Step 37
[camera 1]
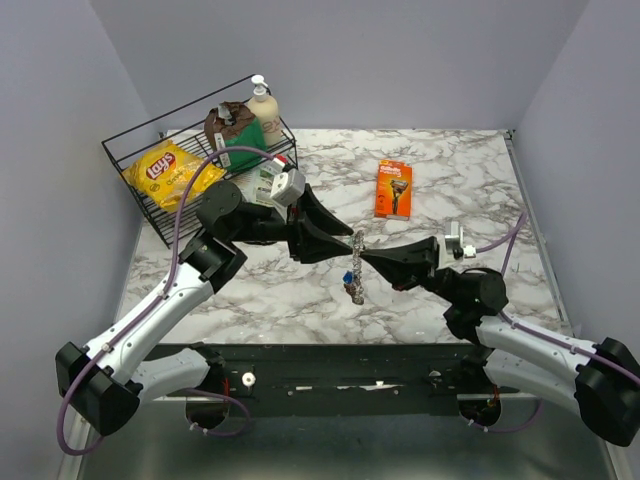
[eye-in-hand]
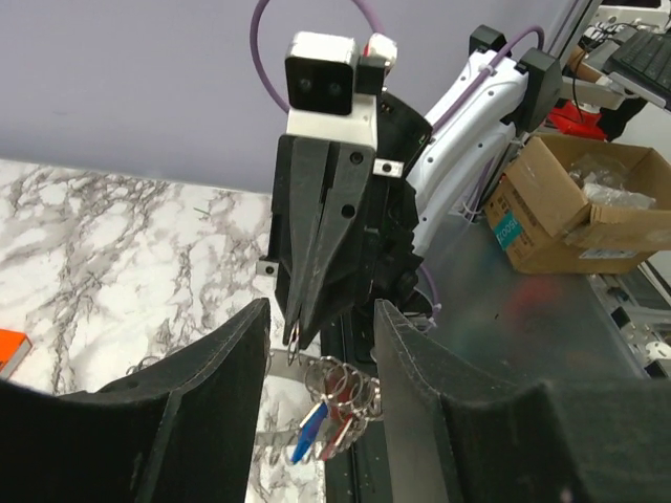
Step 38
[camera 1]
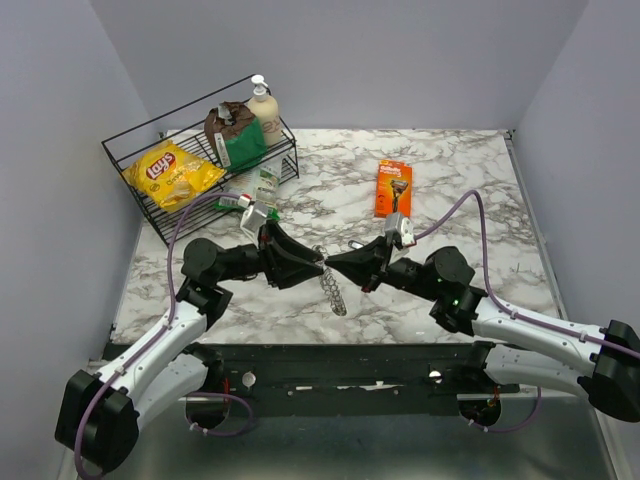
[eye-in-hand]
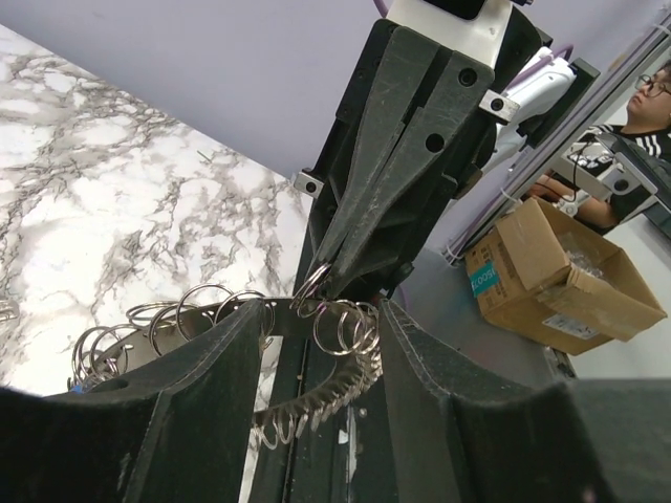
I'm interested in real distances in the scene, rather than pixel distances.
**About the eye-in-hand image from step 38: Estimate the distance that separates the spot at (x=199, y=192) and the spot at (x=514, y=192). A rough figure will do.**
The distance is about 58 cm.

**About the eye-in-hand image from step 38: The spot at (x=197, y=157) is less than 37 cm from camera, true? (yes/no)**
No.

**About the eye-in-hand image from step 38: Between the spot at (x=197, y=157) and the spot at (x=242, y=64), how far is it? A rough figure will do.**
My estimate is 18 cm.

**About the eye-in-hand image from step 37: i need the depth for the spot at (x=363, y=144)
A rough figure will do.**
Around 26 cm.

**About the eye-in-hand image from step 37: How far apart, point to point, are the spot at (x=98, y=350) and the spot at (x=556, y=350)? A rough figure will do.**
Just about 67 cm.

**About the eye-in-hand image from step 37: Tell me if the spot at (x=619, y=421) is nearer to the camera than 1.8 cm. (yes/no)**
No.

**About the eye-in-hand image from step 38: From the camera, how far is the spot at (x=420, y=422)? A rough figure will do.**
It's about 8 cm away.

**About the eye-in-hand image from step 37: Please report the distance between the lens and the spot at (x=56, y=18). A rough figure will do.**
Around 59 cm.

